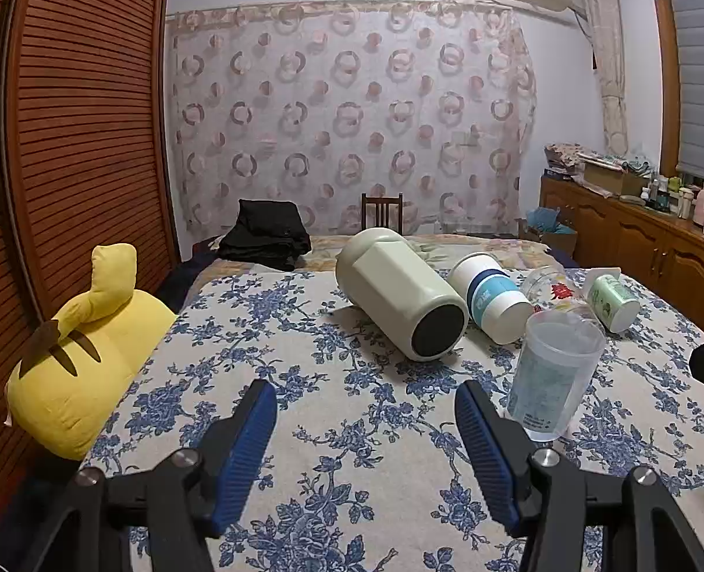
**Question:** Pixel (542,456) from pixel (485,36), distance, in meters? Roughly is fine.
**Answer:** 2.40

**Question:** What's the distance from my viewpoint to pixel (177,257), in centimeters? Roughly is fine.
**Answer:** 128

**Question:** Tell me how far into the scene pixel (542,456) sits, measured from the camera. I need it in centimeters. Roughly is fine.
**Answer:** 7

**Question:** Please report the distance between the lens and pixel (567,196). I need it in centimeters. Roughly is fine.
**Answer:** 183

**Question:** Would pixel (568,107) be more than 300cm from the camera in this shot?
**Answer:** No

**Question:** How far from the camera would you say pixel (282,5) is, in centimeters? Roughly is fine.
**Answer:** 162

